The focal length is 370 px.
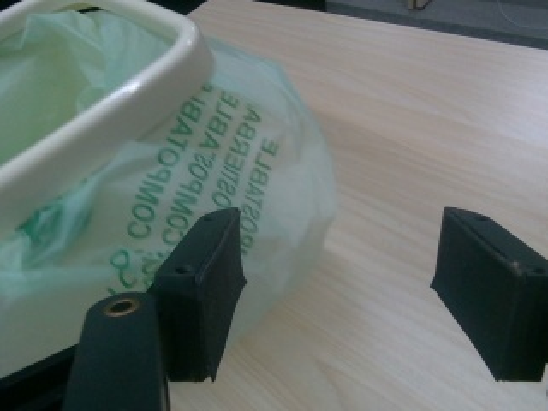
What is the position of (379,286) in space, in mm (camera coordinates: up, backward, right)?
(-53, -236, 68)

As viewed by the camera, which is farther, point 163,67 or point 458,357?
point 458,357

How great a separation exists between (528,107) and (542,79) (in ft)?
0.12

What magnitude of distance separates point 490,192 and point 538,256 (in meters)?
0.21

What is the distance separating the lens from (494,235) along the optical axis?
8.0cm

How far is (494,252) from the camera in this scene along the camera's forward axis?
7.4 centimetres

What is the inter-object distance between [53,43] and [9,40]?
0.02 metres

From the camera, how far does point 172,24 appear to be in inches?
6.66

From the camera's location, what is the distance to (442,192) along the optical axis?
264 millimetres

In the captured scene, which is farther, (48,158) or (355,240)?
(355,240)

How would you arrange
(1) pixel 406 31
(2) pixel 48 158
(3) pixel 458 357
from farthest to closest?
(1) pixel 406 31 > (3) pixel 458 357 > (2) pixel 48 158

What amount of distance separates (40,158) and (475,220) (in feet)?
0.44

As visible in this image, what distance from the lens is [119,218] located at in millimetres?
144

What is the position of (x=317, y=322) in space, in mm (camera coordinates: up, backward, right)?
(-74, -234, 28)

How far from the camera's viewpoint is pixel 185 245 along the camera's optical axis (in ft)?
0.27

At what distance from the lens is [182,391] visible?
0.764ft

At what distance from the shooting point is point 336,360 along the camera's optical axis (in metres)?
0.22
